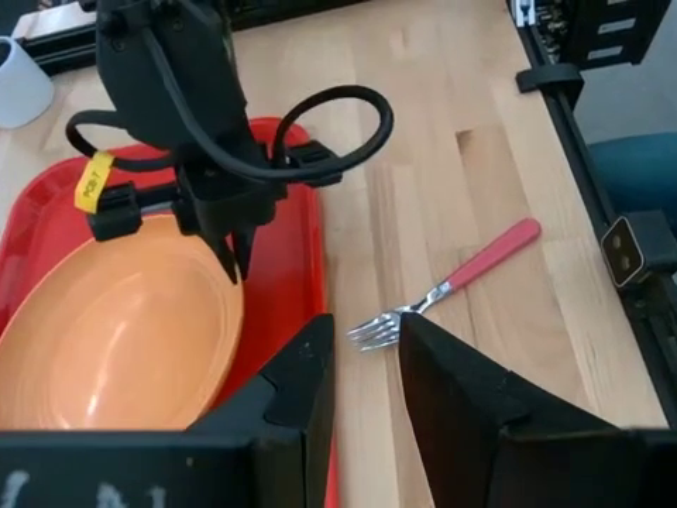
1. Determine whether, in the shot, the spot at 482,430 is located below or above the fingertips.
below
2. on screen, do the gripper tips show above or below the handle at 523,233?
below
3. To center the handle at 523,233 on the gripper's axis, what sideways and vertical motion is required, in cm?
right 15.6 centimetres / down 5.6 centimetres
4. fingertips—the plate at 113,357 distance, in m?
around 0.375 metres
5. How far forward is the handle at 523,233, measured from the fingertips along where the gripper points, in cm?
around 27.2 centimetres
